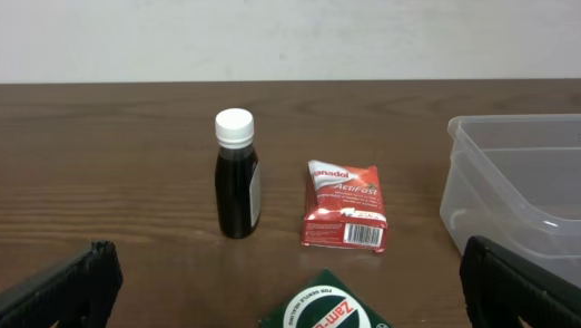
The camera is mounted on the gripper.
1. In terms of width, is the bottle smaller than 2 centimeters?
No.
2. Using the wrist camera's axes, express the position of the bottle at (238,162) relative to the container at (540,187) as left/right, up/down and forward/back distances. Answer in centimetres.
27.4 centimeters left; 2.9 centimeters up; 5.0 centimeters back.
